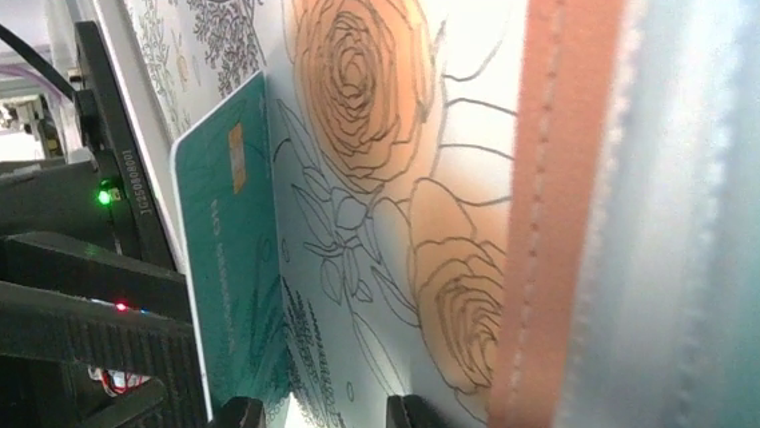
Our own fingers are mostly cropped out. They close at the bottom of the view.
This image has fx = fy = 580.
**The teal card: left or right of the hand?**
Measured against the claw, the teal card lies left.

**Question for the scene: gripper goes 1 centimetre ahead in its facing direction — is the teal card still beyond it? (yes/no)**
Yes

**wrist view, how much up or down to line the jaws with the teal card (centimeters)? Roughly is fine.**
In the end effector's frame, the teal card's up/down displacement from the approach line is 4 centimetres up.

